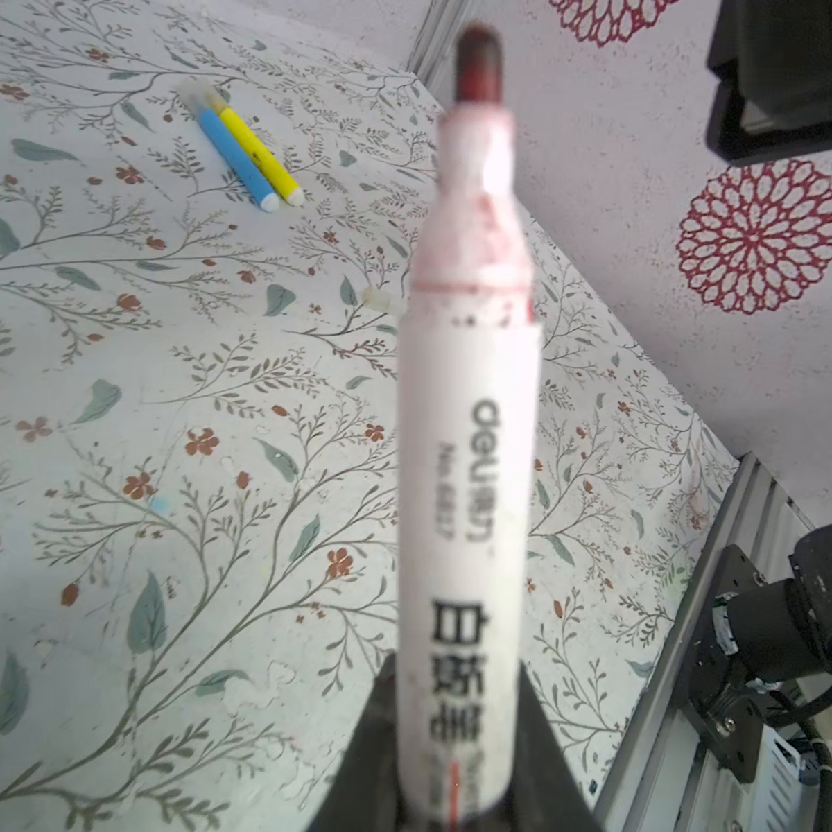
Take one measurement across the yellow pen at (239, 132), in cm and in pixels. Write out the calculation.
Actual span ≈ 13.9 cm
Endpoints: (203, 90), (302, 204)
Span in pixels = sqrt((302 - 203)^2 + (204 - 90)^2) = 151 px
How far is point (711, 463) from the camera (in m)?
0.554
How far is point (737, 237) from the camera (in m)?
0.570
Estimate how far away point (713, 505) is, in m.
0.507
